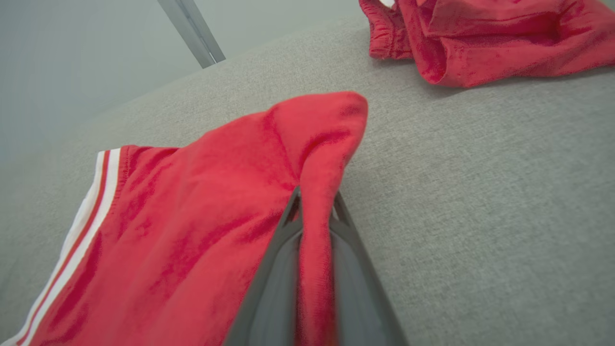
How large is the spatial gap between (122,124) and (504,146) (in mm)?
398

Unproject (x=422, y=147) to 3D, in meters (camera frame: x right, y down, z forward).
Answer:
(0.073, -0.016, 0.151)

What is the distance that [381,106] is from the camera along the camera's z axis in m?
0.181

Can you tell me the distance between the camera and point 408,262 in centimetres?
11.5

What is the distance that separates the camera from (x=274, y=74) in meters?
0.260

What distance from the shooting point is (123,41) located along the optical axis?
0.583 m

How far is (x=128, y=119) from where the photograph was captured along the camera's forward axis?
0.308 meters

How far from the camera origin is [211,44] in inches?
25.12

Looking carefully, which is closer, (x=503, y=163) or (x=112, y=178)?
(x=503, y=163)

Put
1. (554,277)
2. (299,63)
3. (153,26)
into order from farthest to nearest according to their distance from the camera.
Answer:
(153,26) > (299,63) > (554,277)

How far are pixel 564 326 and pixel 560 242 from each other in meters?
0.035

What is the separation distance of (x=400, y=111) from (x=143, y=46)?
28.04 inches

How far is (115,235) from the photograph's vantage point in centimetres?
15.0

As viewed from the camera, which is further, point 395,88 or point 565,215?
point 395,88

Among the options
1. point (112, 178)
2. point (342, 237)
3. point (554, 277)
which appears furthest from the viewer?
point (112, 178)

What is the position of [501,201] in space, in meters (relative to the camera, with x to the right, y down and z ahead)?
(0.100, 0.014, 0.120)

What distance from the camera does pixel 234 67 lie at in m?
0.317

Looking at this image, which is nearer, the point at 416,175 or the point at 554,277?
the point at 554,277

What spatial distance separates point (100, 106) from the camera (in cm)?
68.6

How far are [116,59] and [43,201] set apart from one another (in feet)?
1.779

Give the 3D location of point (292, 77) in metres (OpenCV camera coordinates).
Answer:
(-0.015, -0.100, 0.246)

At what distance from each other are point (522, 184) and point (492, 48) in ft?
0.328

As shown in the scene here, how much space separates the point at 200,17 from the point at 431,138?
0.670 meters
